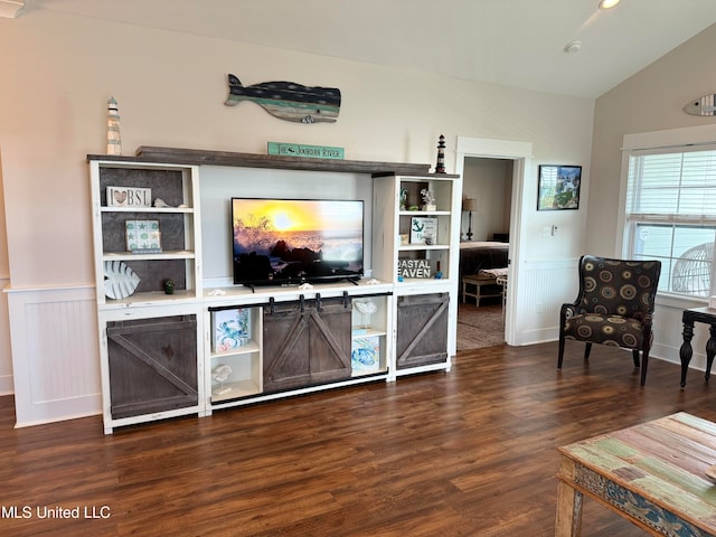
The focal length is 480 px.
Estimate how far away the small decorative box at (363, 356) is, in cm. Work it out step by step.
Edge pixels: (365, 335), (365, 373)
Real size ≈ 32.2 cm
Apparent size = 373 - 335 = 38 px
Distance from the camera = focal length × real size / apparent size = 480 × 32.2 / 38 = 406.7 cm
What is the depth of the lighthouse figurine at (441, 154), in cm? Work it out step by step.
Edge pixels: (440, 134), (440, 173)
Real size ≈ 34.7 cm
Apparent size = 173 - 134 = 39 px
Distance from the camera = focal length × real size / apparent size = 480 × 34.7 / 39 = 427.1 cm
